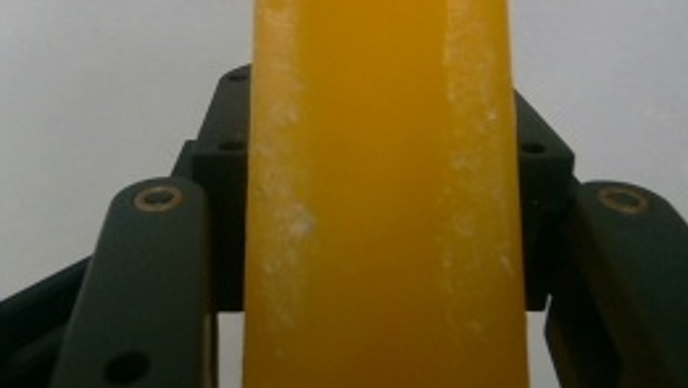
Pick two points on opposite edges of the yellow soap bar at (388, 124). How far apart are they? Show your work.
Physical size: about 3.4 cm
Opposite edges: (254, 124), (512, 124)
Size in pixels = 512 - 254 = 258 px
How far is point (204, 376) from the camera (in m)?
0.053
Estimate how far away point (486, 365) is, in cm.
6.7
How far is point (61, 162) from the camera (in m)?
0.179
